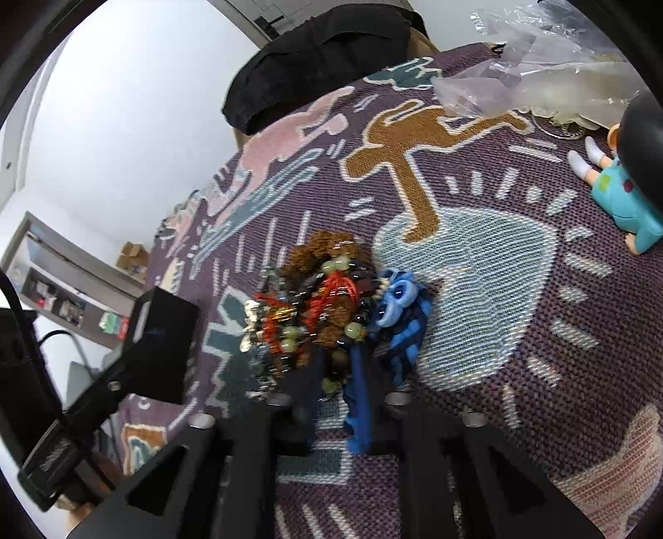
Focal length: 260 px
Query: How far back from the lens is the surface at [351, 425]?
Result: 113 millimeters
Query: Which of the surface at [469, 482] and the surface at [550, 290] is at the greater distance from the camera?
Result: the surface at [550, 290]
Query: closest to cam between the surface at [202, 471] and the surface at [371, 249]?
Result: the surface at [202, 471]
